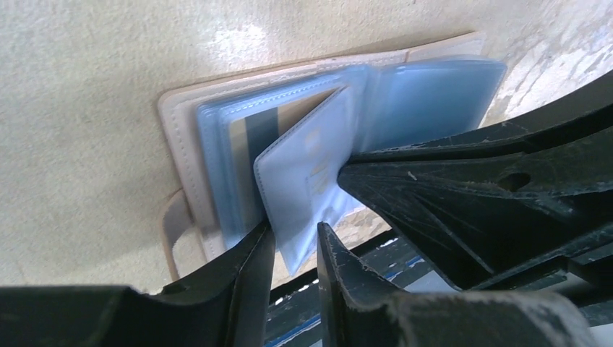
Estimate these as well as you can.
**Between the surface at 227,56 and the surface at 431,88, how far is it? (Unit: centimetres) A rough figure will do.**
10 cm

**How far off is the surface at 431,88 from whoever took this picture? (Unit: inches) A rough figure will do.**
6 in

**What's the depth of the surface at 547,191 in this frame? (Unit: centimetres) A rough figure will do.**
9 cm

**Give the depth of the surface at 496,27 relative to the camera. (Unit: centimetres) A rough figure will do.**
17 cm

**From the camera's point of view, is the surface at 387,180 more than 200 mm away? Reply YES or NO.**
NO

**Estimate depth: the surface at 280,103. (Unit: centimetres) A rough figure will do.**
12 cm

